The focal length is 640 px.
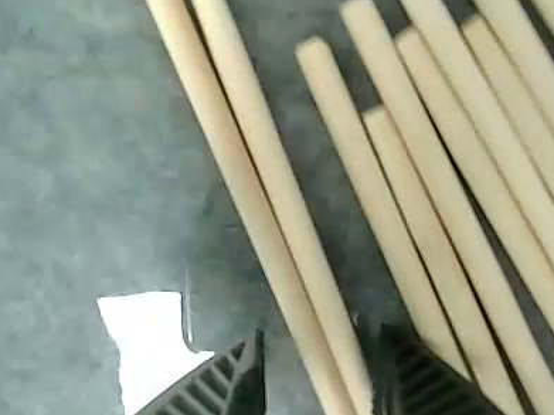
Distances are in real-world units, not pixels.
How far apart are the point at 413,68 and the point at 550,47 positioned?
0.94 inches

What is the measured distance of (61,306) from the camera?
12.7 centimetres

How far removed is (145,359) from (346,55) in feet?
0.230

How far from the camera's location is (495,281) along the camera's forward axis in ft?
0.380

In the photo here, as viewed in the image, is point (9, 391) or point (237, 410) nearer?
point (237, 410)

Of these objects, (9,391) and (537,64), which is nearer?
(537,64)

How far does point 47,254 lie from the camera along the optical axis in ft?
0.408

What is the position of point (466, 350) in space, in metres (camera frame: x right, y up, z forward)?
(0.036, -0.027, 0.118)

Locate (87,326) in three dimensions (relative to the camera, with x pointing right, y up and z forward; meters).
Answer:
(-0.037, -0.023, 0.127)

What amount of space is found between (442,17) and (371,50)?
1.3 centimetres

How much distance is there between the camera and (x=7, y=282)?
4.97 inches

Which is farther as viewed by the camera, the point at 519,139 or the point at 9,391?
the point at 9,391

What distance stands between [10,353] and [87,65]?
0.059m

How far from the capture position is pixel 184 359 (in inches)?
5.02

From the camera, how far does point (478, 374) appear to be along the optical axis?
4.66 inches

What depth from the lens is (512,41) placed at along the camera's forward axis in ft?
0.351

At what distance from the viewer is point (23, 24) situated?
0.116 meters

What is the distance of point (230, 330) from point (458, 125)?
0.191 ft

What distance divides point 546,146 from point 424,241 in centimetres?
2.7

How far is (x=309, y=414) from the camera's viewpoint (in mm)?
129

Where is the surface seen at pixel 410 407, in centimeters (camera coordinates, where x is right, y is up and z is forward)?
(1.9, -2.9, 9.1)
